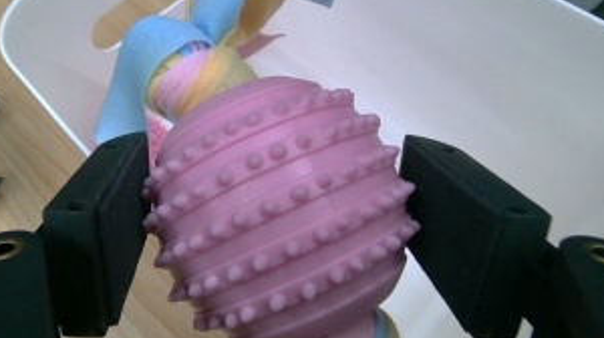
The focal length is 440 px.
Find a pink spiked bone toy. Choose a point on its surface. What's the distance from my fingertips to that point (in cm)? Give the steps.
Where the fingertips would meet: at (273, 176), depth ≈ 11.2 cm
Pink spiked bone toy: at (282, 226), depth ≈ 7.4 cm
Ahead = object depth - fingertip depth = 7.4 - 11.2 = -3.8 cm
Right of the fingertips ≈ -0.1 cm
Down from the fingertips ≈ 0.6 cm
Distance = sqrt(ahead^2 + right^2 + down^2) = sqrt((-3.8)^2 + (-0.1)^2 + 0.6^2) = 3.8 cm
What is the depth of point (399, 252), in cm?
8.1
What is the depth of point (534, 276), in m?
0.069
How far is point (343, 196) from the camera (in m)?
0.076
